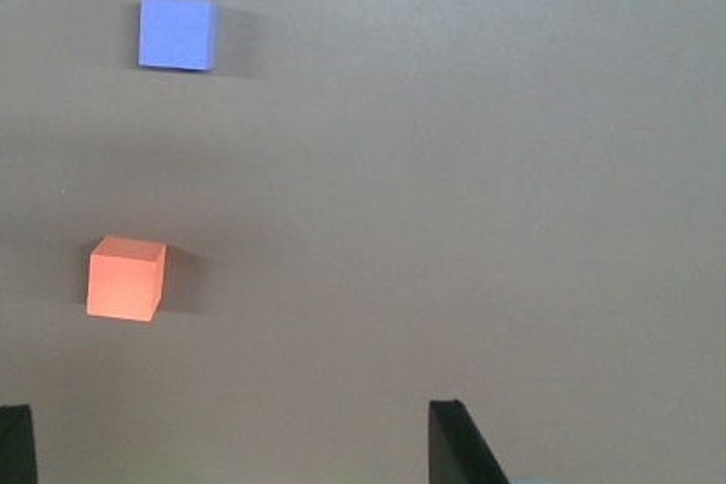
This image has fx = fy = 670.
Q1. If the robot kept only the left half of the image, would the orange block located at x=127, y=266 still be visible? Return JSON.
A1. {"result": "yes"}

Q2. To tow the blue block located at x=177, y=26 toward the nearer side edge of the picture, do you pull it left? Return JSON.
A2. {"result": "yes"}

